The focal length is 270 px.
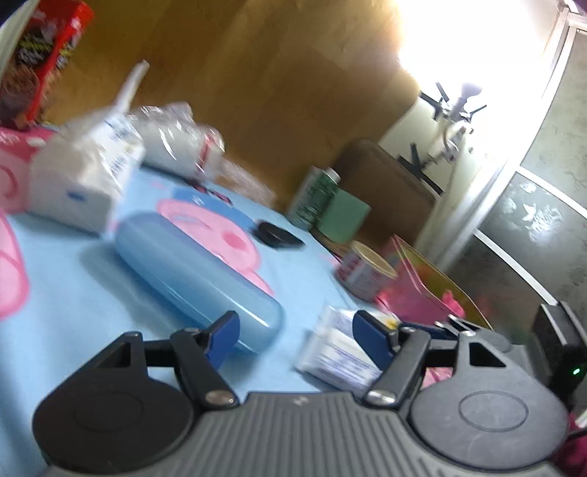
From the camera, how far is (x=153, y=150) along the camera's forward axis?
312 millimetres

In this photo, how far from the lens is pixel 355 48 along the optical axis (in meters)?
0.41

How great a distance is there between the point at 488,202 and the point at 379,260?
59.8cm

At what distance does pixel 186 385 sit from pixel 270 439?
1.32 inches

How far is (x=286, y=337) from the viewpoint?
219 millimetres

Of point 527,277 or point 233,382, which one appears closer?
point 233,382

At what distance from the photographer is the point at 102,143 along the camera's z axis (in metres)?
0.17

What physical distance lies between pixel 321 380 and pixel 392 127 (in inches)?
21.48

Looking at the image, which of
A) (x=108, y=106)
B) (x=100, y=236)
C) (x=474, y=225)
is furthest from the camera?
(x=474, y=225)

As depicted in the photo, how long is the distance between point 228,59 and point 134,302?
424mm

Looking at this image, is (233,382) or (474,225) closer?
(233,382)

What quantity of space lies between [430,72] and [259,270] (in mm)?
602

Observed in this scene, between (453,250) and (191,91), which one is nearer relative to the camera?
(191,91)

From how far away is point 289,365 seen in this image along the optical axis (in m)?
0.19

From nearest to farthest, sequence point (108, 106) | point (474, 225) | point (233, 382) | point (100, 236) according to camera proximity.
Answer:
point (233, 382) < point (100, 236) < point (108, 106) < point (474, 225)

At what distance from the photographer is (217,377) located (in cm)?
6.8

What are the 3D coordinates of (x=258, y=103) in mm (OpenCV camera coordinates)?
(-76, -265, 437)

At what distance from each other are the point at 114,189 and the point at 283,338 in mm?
176

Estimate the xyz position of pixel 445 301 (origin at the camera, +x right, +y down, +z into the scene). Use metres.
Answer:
(0.332, 0.115, 0.560)

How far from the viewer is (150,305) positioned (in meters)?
0.16

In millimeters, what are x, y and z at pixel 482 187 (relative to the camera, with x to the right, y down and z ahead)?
(578, -202, 716)

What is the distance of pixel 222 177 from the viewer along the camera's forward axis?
18.59 inches

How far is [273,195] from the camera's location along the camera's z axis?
54.2 centimetres
